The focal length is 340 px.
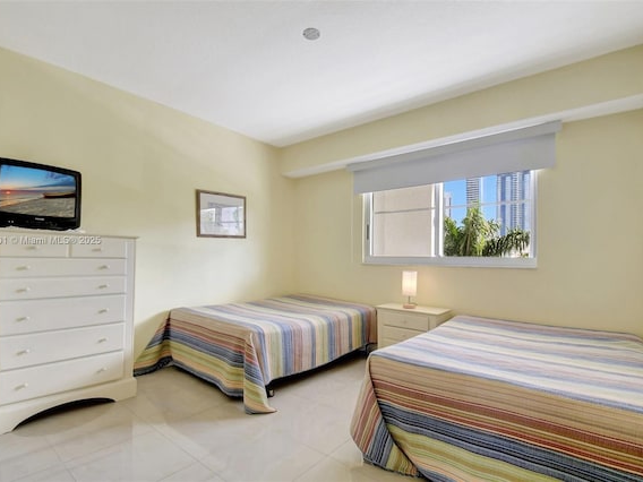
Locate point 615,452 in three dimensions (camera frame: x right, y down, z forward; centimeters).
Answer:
(107, 77, 124)

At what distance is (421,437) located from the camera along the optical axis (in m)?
1.66

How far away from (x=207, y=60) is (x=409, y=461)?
2.90m

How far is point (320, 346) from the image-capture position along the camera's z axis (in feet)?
9.77

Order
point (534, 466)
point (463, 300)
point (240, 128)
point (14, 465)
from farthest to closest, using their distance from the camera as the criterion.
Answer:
point (240, 128) → point (463, 300) → point (14, 465) → point (534, 466)

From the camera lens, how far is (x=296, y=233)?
4.70 meters

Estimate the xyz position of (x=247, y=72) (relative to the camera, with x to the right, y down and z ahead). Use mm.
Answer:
(-593, -1342, 2675)

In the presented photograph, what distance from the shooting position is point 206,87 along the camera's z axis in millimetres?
2939

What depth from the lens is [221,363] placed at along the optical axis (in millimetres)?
2663

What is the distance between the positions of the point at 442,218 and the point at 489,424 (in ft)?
7.47

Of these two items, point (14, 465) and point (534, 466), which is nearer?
point (534, 466)

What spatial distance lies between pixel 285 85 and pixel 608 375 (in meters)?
2.88

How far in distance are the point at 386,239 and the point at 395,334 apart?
3.89 feet

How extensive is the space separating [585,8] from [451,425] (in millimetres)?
2418

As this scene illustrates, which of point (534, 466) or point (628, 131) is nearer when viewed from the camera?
point (534, 466)

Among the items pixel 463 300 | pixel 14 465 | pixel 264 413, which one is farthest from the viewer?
pixel 463 300

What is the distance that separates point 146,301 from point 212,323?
805mm

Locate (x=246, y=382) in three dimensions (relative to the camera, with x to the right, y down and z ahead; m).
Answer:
(-0.54, 1.02, 2.41)

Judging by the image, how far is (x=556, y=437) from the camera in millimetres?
1341

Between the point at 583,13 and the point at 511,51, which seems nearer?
the point at 583,13

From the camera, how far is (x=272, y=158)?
175 inches

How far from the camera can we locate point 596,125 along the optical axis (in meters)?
2.60

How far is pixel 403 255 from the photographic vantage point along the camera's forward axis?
12.3 feet
